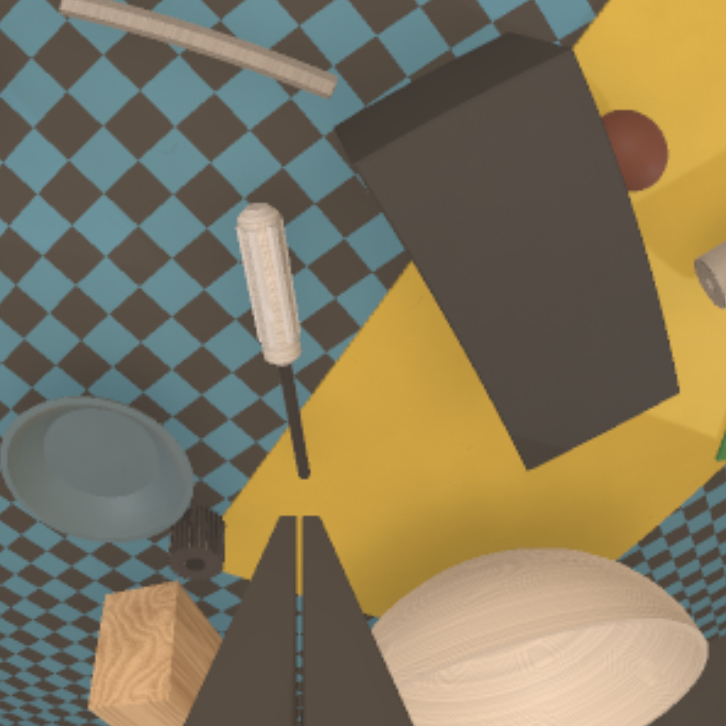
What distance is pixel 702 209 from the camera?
0.202m

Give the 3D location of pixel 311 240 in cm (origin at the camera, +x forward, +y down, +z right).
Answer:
(19.4, -3.9, -1.6)

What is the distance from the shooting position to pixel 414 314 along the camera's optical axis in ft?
0.699

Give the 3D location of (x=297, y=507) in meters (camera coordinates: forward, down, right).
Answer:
(0.258, 0.061, -0.028)

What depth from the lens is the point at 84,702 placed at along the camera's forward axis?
347 millimetres

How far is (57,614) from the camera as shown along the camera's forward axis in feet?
0.939

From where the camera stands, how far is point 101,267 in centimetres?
18.8

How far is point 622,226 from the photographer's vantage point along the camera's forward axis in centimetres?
15.4

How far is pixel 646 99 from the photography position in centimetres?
17.8

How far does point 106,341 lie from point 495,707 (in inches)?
12.27

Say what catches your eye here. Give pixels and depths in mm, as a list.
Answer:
- gear (196, 541): 234 mm
- bowl (96, 470): 229 mm
- screwdriver (275, 306): 189 mm
- box (521, 238): 153 mm
- ball (636, 147): 162 mm

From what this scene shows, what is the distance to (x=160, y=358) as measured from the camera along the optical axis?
210mm
